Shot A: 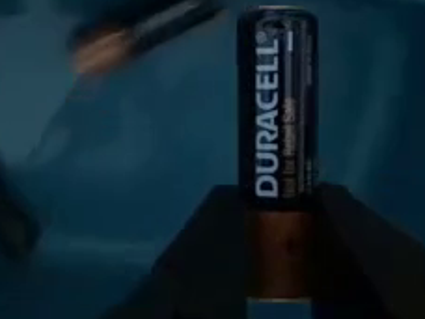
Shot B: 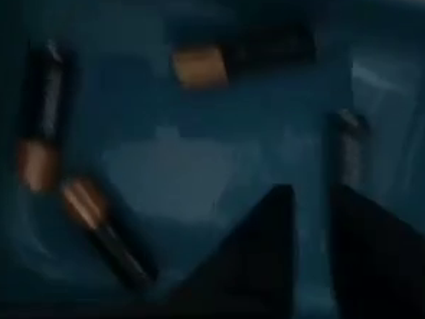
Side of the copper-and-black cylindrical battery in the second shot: left.
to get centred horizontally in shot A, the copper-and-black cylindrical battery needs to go left.
